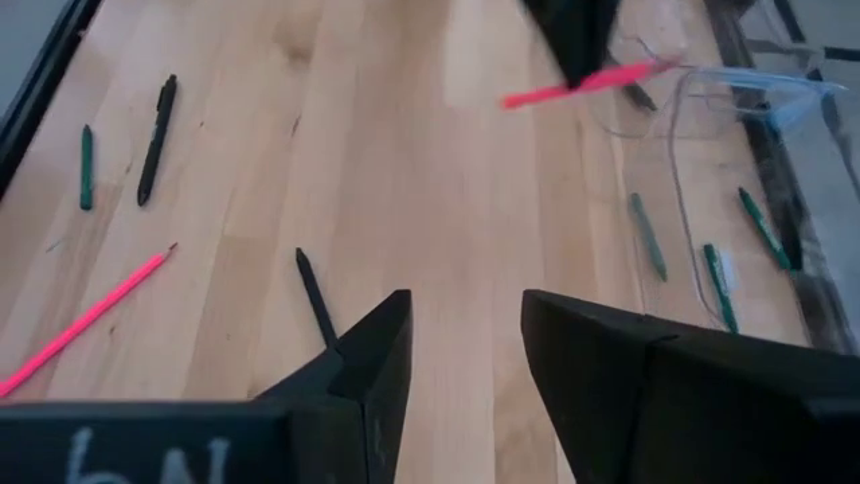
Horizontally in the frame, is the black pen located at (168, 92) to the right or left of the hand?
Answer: Left.
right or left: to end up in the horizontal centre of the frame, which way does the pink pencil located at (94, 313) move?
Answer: Right.
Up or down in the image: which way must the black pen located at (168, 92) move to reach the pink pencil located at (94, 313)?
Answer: Down.
